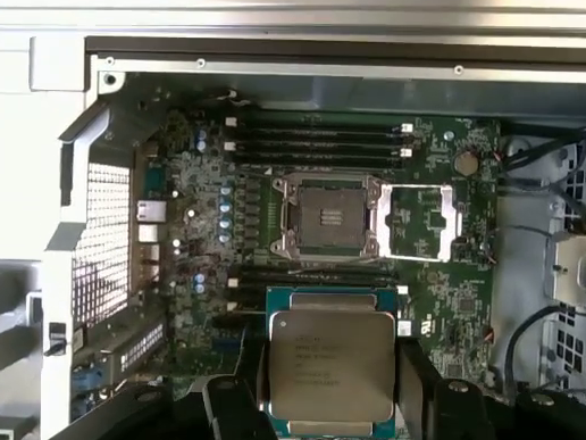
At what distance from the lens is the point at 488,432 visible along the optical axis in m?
0.09

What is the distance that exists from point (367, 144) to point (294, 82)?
10.6 cm

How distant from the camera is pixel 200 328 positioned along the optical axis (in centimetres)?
40.1

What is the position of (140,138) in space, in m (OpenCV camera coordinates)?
(-0.112, -0.060, 0.329)

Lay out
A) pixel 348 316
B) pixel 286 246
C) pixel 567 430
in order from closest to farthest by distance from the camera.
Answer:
pixel 567 430 → pixel 348 316 → pixel 286 246

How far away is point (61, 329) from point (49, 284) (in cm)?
2.6

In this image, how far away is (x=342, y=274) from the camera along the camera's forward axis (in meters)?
0.39

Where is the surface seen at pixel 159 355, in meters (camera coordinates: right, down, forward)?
(-0.112, 0.114, 0.378)

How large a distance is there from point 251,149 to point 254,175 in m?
0.02

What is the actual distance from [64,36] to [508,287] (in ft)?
1.29

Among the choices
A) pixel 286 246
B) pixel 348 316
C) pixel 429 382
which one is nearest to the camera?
pixel 429 382

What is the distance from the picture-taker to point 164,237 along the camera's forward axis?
386mm

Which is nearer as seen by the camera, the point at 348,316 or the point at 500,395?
the point at 348,316

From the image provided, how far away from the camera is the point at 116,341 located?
0.32m

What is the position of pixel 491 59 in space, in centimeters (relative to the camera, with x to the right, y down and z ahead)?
(10.6, -8.6, 23.7)

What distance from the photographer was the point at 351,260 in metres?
0.39

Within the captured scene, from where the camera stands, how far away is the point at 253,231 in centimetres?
39.0

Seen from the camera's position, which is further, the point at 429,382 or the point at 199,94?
the point at 199,94

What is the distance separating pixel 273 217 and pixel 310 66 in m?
0.17

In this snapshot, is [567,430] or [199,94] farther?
[199,94]

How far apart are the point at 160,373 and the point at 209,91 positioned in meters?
0.23

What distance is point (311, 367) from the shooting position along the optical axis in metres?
0.16

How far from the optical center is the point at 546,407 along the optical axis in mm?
103
